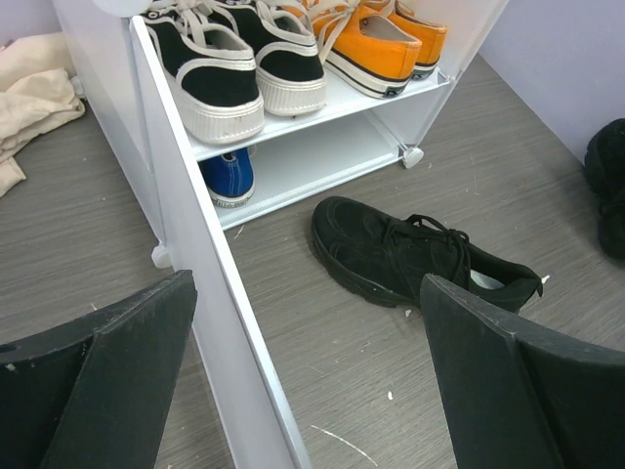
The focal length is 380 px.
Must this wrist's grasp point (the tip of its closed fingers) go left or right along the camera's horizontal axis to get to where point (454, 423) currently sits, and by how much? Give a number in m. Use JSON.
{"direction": "right", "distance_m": 0.045}

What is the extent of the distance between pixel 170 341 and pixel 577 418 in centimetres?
10.7

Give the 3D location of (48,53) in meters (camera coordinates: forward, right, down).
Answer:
(0.506, -0.354, -0.245)

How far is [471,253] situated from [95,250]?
44.0cm

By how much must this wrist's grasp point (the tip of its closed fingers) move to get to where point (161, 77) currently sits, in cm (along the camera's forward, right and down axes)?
(3.4, -7.1, -9.4)

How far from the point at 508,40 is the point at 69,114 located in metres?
0.88

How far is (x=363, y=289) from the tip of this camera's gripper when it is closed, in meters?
0.33

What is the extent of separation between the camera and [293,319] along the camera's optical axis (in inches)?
17.93

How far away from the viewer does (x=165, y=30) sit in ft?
1.11

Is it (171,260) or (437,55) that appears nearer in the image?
(171,260)

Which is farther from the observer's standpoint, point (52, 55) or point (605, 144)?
point (605, 144)

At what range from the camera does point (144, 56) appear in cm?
19.3

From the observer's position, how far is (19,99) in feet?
1.55

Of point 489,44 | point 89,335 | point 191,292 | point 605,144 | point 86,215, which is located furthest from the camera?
point 489,44

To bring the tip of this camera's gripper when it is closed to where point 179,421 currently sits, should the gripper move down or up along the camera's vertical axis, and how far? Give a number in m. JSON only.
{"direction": "down", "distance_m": 0.166}

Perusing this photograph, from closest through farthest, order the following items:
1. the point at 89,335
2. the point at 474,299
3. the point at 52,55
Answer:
1. the point at 89,335
2. the point at 474,299
3. the point at 52,55

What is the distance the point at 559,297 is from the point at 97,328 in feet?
2.09

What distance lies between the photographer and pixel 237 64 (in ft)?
1.06

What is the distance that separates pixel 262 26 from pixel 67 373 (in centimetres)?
37.7

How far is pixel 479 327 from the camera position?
98 mm

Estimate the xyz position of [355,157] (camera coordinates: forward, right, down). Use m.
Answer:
(0.599, 0.068, -0.123)

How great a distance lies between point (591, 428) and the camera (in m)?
0.06

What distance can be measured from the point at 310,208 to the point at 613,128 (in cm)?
58.9

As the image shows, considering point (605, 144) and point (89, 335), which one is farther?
point (605, 144)

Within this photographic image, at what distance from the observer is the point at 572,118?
0.77m

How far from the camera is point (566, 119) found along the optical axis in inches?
30.79

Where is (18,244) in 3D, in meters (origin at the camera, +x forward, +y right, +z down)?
(0.427, -0.333, 0.010)
